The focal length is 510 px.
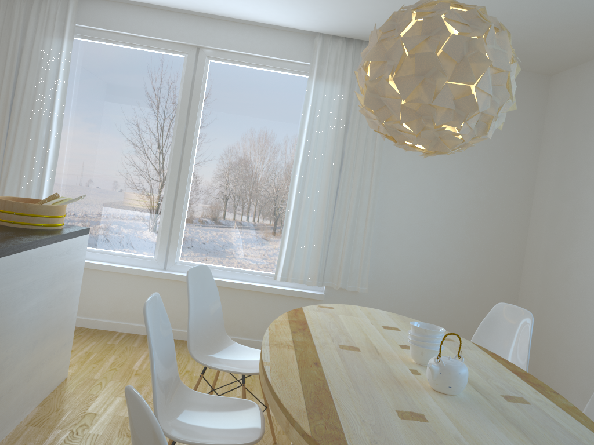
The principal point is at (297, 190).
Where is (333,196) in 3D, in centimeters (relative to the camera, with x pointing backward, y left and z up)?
(-427, -31, -5)

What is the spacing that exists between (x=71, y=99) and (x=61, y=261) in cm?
197

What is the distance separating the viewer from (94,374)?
333cm

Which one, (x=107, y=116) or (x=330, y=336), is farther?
(x=107, y=116)

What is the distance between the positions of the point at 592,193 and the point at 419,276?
1488mm

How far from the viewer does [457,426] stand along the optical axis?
1.57m

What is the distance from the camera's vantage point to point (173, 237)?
14.3ft

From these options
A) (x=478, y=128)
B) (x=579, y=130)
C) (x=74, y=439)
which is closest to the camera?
(x=478, y=128)

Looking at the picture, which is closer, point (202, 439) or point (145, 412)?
point (145, 412)

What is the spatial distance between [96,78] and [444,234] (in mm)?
3248

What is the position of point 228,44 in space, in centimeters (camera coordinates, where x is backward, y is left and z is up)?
(-431, 57, 122)

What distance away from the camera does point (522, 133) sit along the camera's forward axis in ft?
14.7

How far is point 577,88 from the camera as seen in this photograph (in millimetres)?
4080

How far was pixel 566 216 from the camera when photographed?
397cm

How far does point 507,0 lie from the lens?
311cm

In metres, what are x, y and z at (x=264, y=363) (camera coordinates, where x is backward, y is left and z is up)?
(-1.88, 0.12, -0.63)

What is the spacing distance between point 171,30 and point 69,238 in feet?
6.97

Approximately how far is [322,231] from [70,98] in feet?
7.83

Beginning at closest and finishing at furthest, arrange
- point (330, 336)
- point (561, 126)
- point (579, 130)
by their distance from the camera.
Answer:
point (330, 336) < point (579, 130) < point (561, 126)

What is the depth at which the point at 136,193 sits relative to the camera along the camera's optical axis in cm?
435

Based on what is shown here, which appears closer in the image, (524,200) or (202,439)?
(202,439)

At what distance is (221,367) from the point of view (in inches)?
98.9

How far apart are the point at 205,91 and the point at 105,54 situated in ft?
2.91
